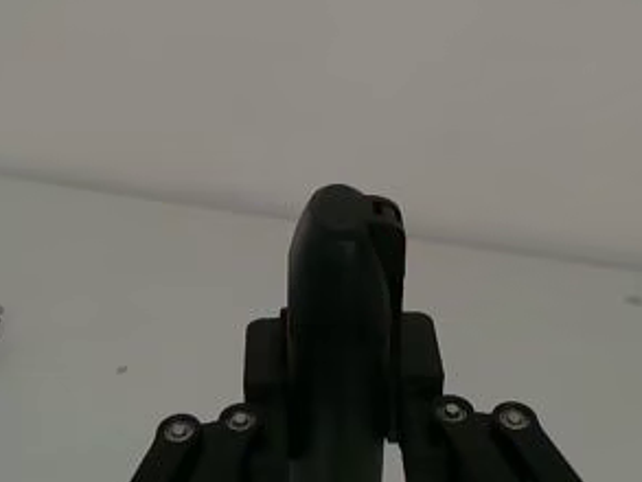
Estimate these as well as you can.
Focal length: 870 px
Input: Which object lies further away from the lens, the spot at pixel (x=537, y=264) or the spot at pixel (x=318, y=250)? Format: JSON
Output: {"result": "spot at pixel (x=537, y=264)"}
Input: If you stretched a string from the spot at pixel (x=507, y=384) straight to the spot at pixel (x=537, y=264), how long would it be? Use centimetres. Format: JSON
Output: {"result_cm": 10.2}
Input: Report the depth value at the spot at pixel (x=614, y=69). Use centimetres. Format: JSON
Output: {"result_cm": 46.0}
